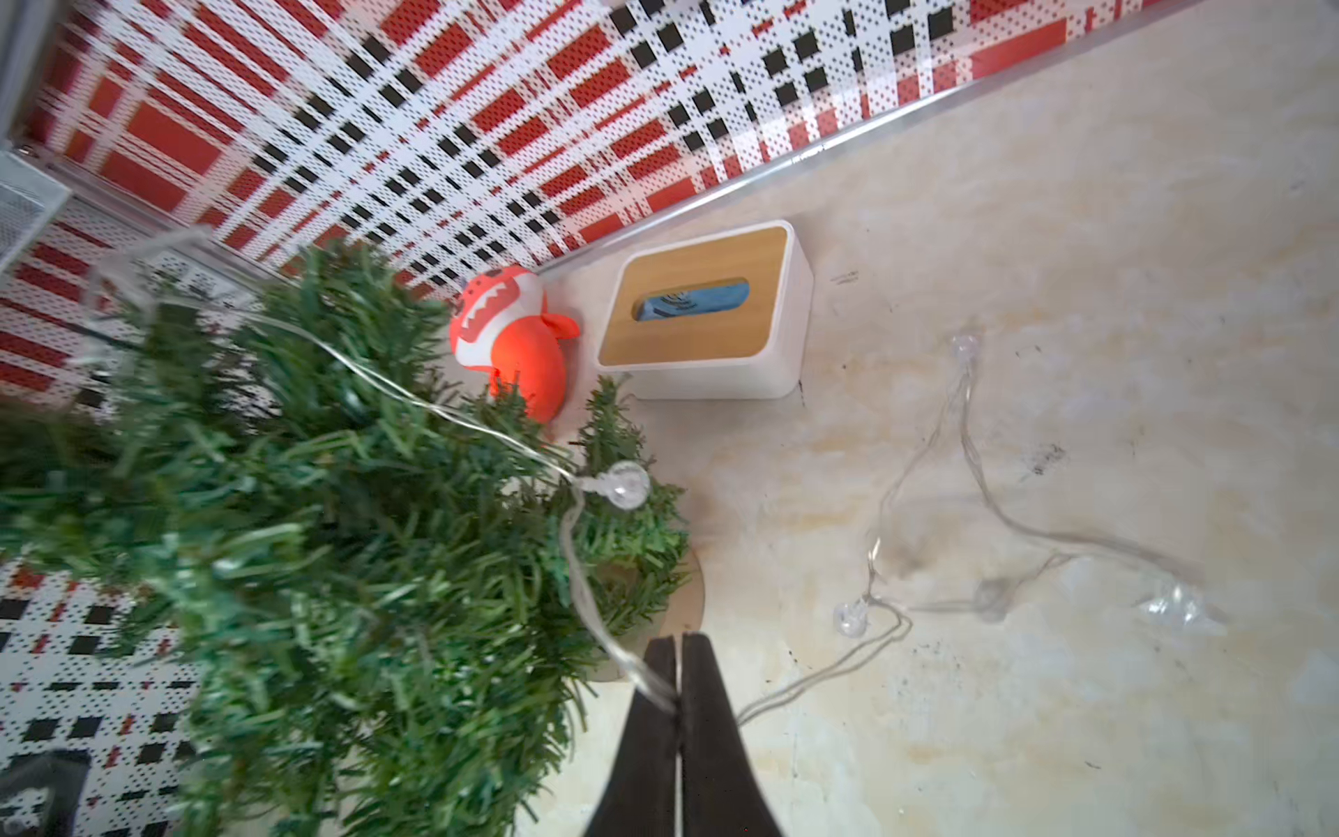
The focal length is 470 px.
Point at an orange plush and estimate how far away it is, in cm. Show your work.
Pixel: (509, 333)
Edge pixels: (462, 300), (565, 366)
Span in pixels = √((565 - 462)² + (366 - 300)²) = 122 px
Real span ≈ 14.1 cm
Distance from the camera = focal length · real span / span in pixels = 470 · 14.1 / 122 = 54.3 cm
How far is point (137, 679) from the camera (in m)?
0.587
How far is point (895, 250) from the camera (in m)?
0.388
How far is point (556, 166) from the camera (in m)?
0.579
